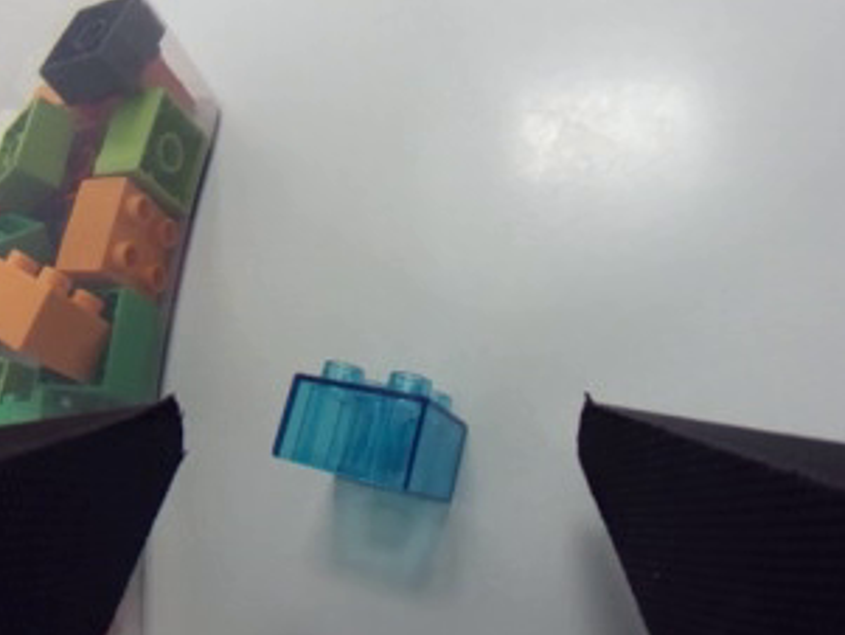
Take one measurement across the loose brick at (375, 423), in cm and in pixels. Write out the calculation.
True size ≈ 2.2 cm
Endpoints: (359, 484), (387, 381)
Size in pixels = sqrt((387 - 359)^2 + (484 - 381)^2) = 107 px
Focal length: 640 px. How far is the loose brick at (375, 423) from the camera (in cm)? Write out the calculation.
Distance = focal length * true size / size in pixels = 640 * 2.2 / 107 = 13.2 cm
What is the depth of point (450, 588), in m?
0.13
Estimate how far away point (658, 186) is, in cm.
15.2
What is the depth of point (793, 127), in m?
0.14
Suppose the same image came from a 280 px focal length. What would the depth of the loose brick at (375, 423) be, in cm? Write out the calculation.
Distance = focal length * true size / size in pixels = 280 * 2.2 / 107 = 5.8 cm
